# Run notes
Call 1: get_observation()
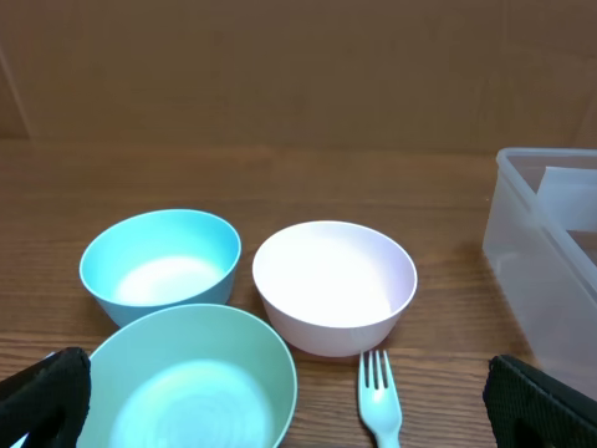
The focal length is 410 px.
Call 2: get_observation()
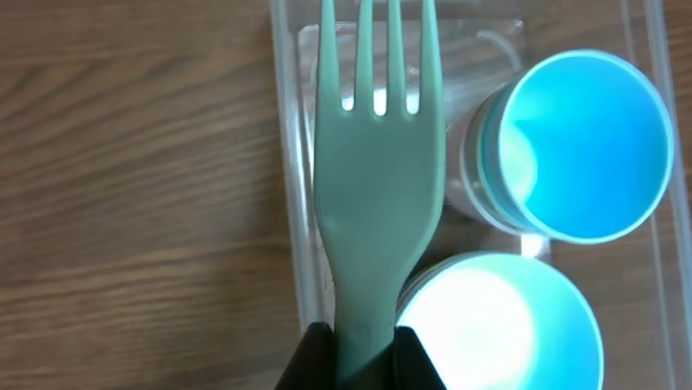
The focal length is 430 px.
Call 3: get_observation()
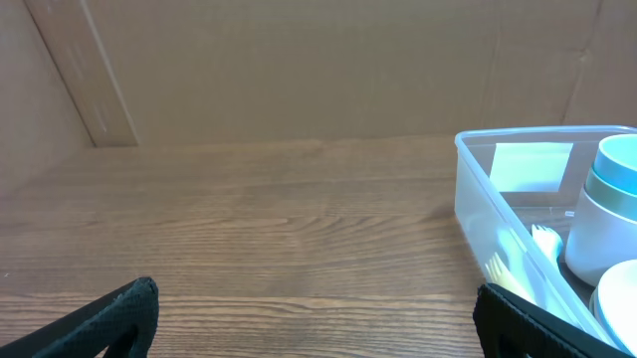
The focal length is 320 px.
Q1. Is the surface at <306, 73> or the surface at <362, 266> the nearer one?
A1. surface at <362, 266>

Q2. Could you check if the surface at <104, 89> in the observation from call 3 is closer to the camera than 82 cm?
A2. Yes.

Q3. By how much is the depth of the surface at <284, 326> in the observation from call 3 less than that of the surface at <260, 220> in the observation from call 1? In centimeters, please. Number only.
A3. 15.7

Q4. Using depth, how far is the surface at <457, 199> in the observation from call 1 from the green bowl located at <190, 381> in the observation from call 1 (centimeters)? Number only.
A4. 36.1

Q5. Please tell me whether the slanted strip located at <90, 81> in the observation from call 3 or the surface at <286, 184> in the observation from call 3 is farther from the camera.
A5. slanted strip located at <90, 81> in the observation from call 3

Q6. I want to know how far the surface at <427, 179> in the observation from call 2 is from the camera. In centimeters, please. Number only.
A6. 8.8

